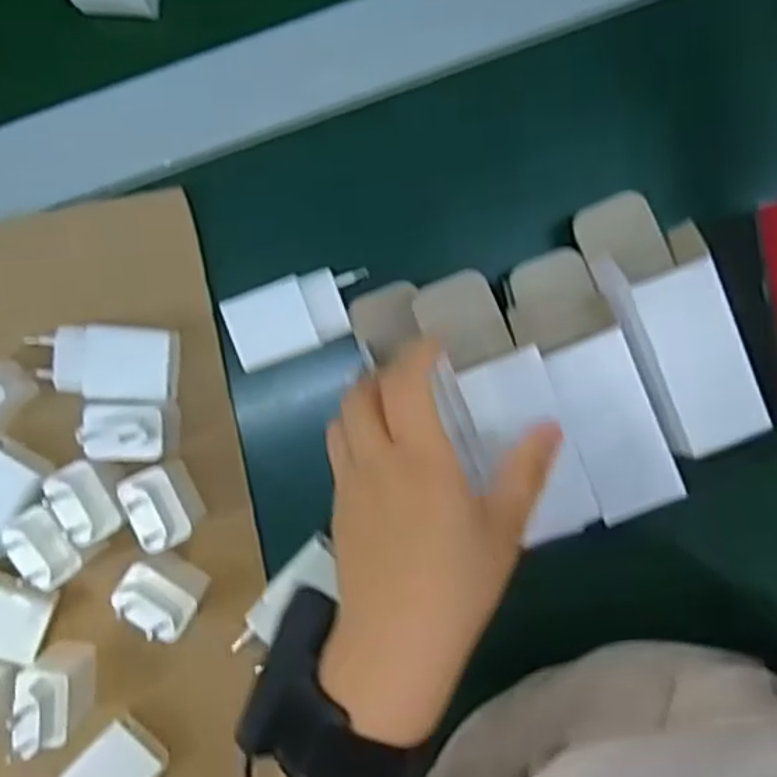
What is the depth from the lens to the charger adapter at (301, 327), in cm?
45.5
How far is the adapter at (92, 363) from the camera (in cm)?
44.4
